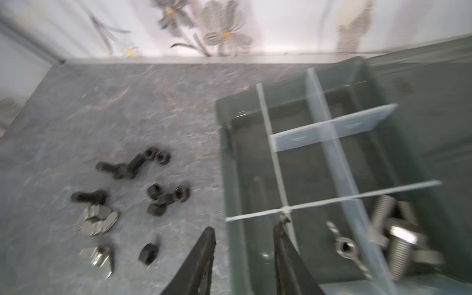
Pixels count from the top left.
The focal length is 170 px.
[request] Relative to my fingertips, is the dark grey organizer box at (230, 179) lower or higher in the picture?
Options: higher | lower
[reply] higher
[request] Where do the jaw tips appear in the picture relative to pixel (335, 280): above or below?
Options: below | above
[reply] above
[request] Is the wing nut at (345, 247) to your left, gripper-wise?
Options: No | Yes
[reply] No
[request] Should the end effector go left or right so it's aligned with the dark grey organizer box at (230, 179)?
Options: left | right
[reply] left
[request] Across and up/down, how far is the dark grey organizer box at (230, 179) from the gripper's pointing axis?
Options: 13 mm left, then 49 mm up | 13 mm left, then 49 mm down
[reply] 13 mm left, then 49 mm down
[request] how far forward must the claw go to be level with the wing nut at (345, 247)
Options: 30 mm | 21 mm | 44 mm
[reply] 44 mm
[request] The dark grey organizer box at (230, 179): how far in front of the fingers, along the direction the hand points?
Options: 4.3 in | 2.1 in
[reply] 4.3 in
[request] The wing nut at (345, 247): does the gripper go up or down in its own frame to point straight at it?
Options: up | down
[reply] down
